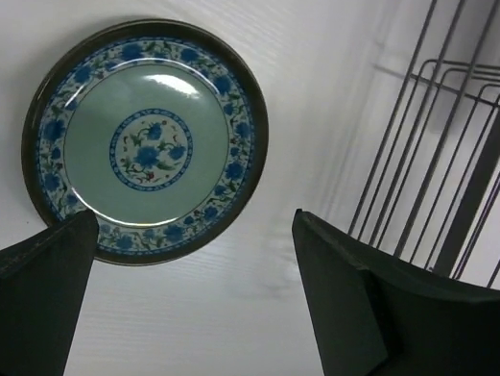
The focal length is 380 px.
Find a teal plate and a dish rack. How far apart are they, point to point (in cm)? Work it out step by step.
Teal plate: pixel (145, 132), depth ≈ 23.0 cm
Dish rack: pixel (431, 209), depth ≈ 39.0 cm
Offset in the image plane ≈ 27.8 cm
Depth offset = 39.0 - 23.0 = 16.0 cm
Straight-line distance = sqrt(offset in the image plane^2 + depth offset^2) = sqrt(27.8^2 + 16.0^2) = 32.1 cm
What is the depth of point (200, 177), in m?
0.26
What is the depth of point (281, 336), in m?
0.36
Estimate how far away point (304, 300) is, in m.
0.35
